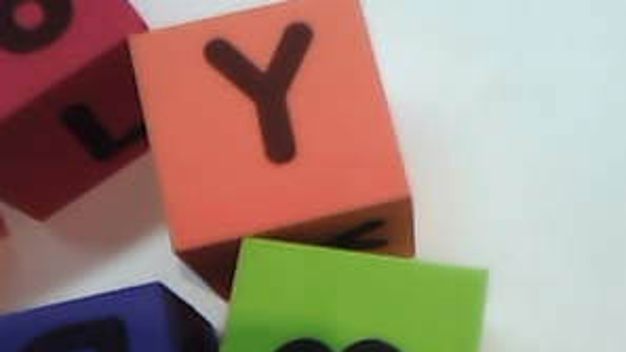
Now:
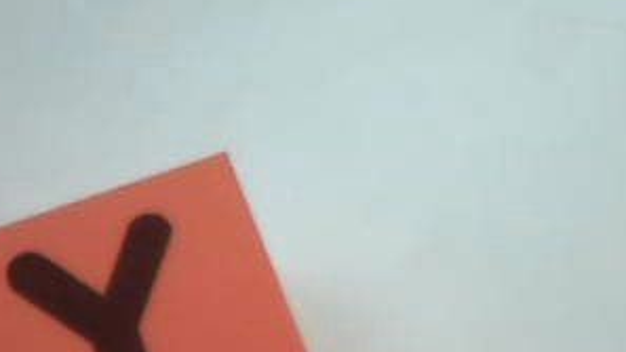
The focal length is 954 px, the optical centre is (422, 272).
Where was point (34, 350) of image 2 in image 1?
[218, 103]
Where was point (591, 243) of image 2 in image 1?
[623, 97]
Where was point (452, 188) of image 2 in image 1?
[522, 42]
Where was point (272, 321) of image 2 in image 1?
[374, 104]
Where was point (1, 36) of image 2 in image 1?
out of view
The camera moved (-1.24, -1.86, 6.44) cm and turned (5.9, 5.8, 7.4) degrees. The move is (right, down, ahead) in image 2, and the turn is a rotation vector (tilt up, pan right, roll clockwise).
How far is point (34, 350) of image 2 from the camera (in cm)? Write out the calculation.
Match in image 1: (218, 103)
Lens distortion: small
Without the rotation = (218, 103) rotated by (-5.9, -5.8, -7.4) degrees = (103, 234)
Parallax in y = 234 - 350 = -116 px
Pixels from centre = 234 - 272 = -38 px
Depth = (focal length * move down - pixels from centre * move ahead) / parallax = (954 * (-1.86) - (-38) * 6.44) / (-116) = (-1774.44 - (-244.72)) / (-116) = -1529.72 / (-116) = 13.2 cm
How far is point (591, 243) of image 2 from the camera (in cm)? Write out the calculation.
Match in image 1: (623, 97)
Lens distortion: small
Without the rotation = (623, 97) rotated by (-5.9, -5.8, -7.4) degrees = (505, 181)
Parallax in x = 505 - 591 = -86 px
Pixels from centre = 505 - 422 = 83 px
Depth = (focal length * move right - pixels from centre * move ahead) / parallax = (954 * (-1.24) - 83 * 6.44) / (-86) = (-1182.96 - 534.52) / (-86) = -1717.48 / (-86) = 20.0 cm
